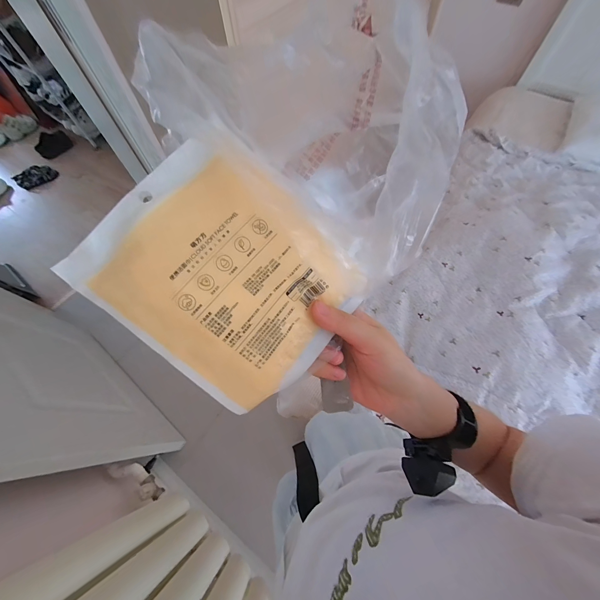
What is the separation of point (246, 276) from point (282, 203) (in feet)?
0.176

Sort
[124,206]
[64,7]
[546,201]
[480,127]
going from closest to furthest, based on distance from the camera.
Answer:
[124,206], [64,7], [546,201], [480,127]

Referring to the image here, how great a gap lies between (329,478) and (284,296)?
1.094ft

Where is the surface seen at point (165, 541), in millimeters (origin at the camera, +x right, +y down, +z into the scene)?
(-351, 628, 684)

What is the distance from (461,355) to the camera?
73.3 centimetres

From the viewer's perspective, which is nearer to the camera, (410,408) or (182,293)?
(182,293)

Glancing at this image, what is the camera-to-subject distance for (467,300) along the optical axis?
31.68 inches

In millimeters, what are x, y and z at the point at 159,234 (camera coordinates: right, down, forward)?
(-87, -40, 163)

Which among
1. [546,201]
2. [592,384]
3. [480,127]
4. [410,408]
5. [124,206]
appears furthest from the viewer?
[480,127]

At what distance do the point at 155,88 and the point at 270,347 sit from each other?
172 mm

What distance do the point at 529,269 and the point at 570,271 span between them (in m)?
0.142

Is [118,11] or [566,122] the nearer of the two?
[118,11]

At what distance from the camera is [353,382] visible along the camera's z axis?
216mm

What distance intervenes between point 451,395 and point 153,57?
353 mm

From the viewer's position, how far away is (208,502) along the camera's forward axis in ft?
3.581

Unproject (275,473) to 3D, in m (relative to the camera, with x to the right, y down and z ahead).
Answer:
(-0.108, 0.753, 1.140)

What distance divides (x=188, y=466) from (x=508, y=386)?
3.946 ft

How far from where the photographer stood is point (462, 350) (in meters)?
0.735

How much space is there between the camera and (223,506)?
1093mm

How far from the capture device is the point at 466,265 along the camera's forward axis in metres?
0.858

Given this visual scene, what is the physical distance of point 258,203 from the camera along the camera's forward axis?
0.565 ft

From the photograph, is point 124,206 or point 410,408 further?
point 410,408

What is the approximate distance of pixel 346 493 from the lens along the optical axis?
34.0 cm
